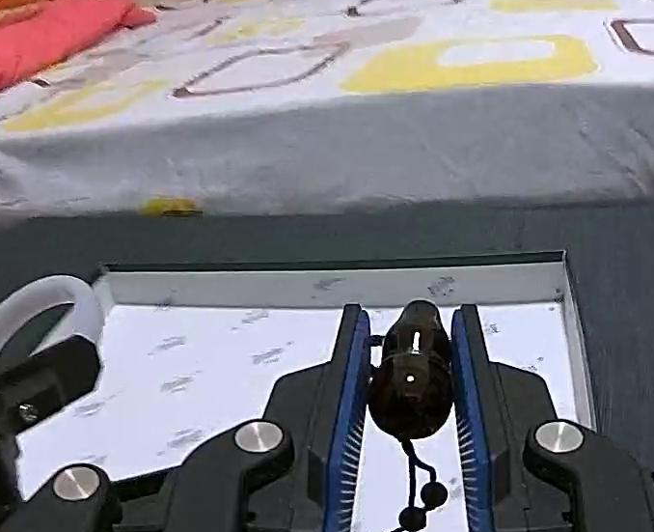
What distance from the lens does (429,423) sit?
10.9cm

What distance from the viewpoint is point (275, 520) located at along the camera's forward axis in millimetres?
69

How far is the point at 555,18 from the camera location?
2.370 ft

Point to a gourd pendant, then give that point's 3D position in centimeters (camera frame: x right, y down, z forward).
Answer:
[409, 376], at (1.5, 2.1, 10.9)

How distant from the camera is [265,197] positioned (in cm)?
59.5

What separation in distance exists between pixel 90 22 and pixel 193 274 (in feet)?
4.485

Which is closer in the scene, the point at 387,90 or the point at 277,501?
the point at 277,501

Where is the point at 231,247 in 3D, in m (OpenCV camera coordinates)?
(-0.085, -0.015, 0.526)

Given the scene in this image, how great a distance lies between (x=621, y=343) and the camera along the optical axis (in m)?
0.312

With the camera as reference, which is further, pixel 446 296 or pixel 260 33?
pixel 260 33

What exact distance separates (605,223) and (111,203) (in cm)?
53.4

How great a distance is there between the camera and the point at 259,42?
0.944 m

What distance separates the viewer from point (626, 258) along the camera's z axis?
38.6cm

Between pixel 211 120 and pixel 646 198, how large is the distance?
1.434ft

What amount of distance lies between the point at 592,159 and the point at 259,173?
1.053ft

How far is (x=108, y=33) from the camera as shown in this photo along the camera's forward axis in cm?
152.3

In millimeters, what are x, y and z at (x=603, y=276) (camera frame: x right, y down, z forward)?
(186, 11, 375)
